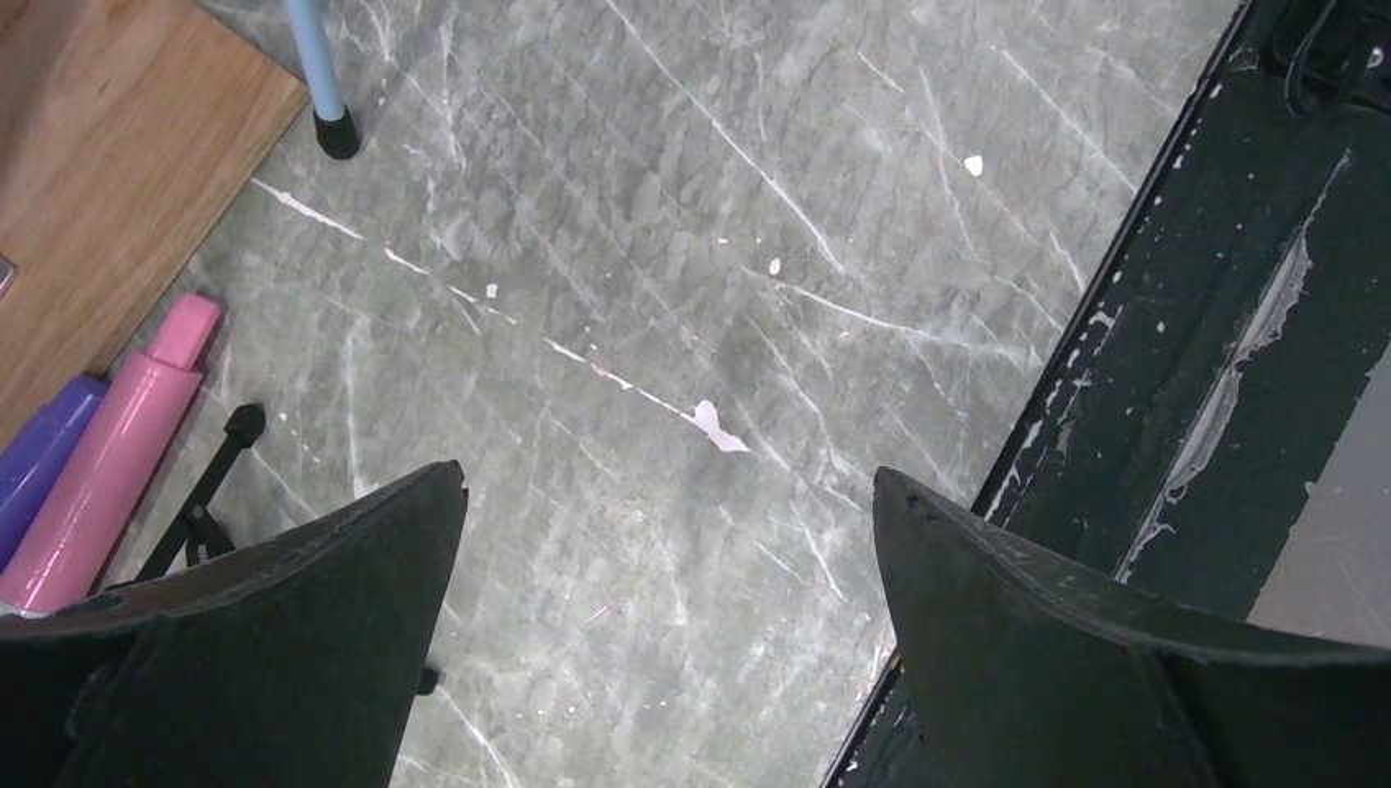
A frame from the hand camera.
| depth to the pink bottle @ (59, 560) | 339 mm |
